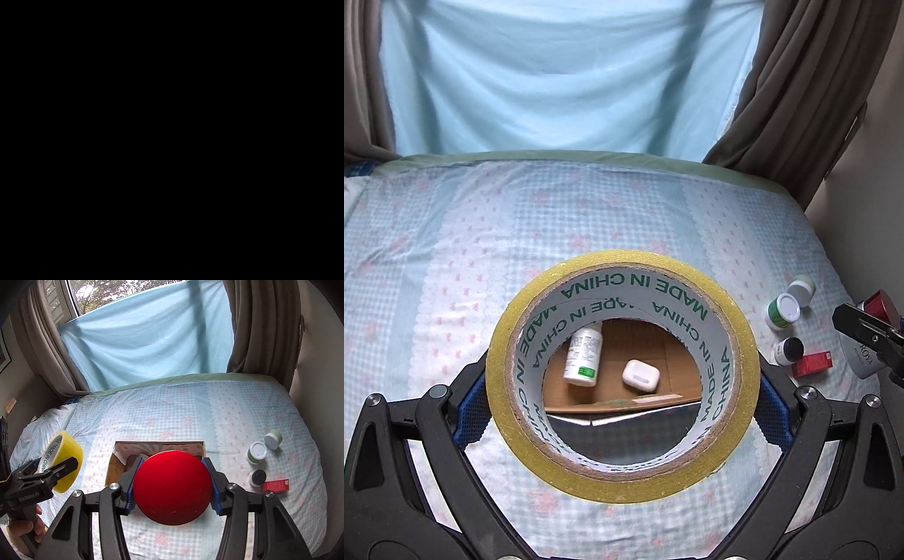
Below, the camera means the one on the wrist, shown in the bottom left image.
Distance to the small black-capped bottle at (258, 477) exceeds distance to the tape roll at (64, 443) by how much? (Unit: mm) Roughly is fine. Answer in JSON. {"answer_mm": 187}
I want to know how far point (109, 479) is from the camera. (Unit: mm) Roughly is fine. Answer in JSON. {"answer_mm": 384}
Which is the far one, the red carton at (276, 486) or the blue sheet at (150, 344)? Answer in JSON. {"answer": "blue sheet"}
Estimate the camera's range to the box at (159, 447). (Unit: mm) Roughly is fine. Answer in JSON. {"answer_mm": 427}
closer one? point (67, 458) / the round red-capped jar at (172, 473)
Answer in JSON. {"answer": "round red-capped jar at (172, 473)"}
